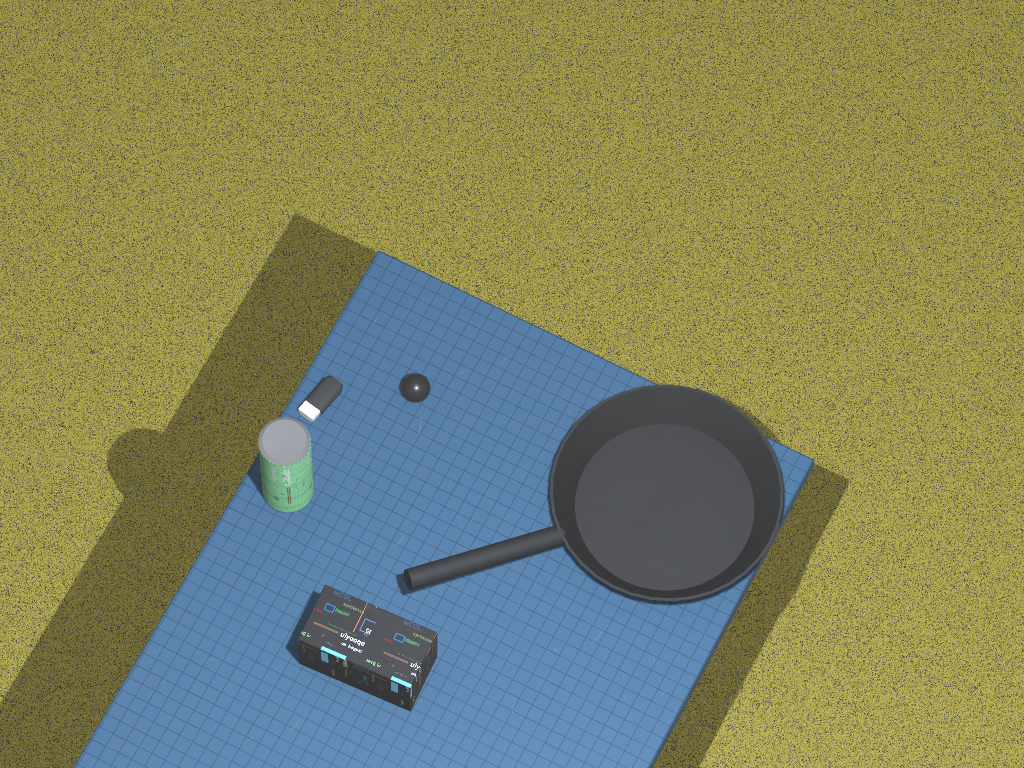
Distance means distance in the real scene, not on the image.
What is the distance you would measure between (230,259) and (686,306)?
1.882 feet

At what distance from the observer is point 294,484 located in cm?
457.8

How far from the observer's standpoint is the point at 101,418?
5543mm

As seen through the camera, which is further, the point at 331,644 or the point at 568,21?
the point at 568,21

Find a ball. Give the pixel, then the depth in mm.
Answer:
(415, 387), 4674 mm

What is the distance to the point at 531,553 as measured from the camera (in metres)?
4.591

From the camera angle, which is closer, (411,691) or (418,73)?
(411,691)

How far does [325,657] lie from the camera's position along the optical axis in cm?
452.8

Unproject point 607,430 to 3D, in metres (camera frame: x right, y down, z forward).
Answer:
(0.099, 0.048, 4.674)

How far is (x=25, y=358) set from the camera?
557.4 cm

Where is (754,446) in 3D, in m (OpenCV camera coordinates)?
(0.251, 0.065, 4.654)

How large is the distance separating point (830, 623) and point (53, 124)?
117.6 cm

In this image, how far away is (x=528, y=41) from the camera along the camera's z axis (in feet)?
18.907

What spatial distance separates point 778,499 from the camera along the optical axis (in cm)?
461.8

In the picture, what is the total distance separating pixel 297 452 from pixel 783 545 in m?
1.115

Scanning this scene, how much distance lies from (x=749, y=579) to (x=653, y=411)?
0.205 metres

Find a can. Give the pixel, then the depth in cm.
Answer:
[286, 464], 452.8 cm

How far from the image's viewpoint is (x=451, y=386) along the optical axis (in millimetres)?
4708
